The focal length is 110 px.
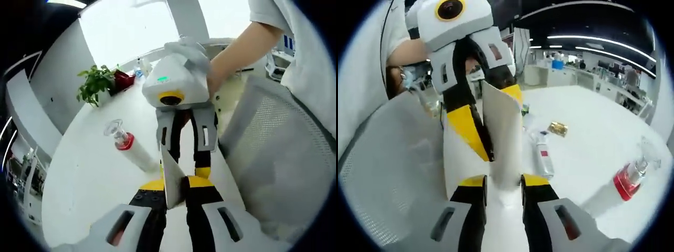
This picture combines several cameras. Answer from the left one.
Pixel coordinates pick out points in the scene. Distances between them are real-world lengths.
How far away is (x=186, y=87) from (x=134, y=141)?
6.36 inches

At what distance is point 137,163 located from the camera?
0.773 ft

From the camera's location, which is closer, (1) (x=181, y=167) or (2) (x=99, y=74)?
(1) (x=181, y=167)

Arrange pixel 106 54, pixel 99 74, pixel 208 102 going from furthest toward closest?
pixel 106 54
pixel 99 74
pixel 208 102

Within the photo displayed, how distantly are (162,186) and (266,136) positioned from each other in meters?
0.204

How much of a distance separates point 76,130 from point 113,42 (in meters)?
1.934

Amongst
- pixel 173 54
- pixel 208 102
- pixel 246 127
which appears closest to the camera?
pixel 173 54

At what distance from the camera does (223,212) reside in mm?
47

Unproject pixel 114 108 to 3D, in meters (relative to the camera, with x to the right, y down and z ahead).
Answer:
(-0.366, -0.117, 0.663)

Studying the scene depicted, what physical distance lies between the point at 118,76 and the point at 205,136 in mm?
949

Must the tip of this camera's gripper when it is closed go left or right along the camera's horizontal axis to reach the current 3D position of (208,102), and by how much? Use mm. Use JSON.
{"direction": "right", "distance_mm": 53}

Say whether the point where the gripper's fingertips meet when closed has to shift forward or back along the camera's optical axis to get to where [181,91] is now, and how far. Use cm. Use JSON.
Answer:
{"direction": "back", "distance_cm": 1.9}

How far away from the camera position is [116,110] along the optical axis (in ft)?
2.077

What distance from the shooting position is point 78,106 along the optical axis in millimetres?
2067

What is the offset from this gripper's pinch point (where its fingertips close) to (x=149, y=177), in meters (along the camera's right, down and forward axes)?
(-0.054, 0.088, 0.152)

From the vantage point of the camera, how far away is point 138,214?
4.8 centimetres

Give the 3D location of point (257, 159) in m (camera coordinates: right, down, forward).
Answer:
(0.180, 0.068, 0.169)

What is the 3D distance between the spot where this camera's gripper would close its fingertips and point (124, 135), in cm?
12.1

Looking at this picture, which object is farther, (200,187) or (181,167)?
(181,167)

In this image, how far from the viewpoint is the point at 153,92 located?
0.108 metres

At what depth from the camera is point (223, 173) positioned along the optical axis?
227 mm

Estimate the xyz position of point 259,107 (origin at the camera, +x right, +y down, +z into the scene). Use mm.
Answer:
(171, -36, 160)

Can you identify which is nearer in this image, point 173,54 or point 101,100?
point 173,54

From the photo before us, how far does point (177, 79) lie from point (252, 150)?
0.210 metres

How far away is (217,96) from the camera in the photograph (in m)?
1.855

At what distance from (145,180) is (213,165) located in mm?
182

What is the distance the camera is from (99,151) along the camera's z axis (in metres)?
0.404
